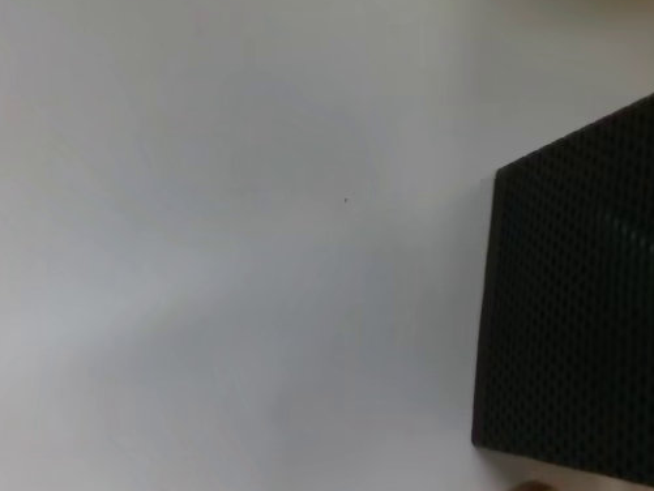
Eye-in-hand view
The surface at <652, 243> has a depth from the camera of 15 cm.
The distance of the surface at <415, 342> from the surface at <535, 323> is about 3 cm.
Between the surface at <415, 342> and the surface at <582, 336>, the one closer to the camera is the surface at <582, 336>.
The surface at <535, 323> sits 18 cm from the camera.
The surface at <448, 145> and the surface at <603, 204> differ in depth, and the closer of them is the surface at <603, 204>.
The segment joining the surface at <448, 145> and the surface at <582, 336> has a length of 7 cm.
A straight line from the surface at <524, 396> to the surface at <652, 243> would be 5 cm long.
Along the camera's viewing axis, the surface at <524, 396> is 18 cm out.
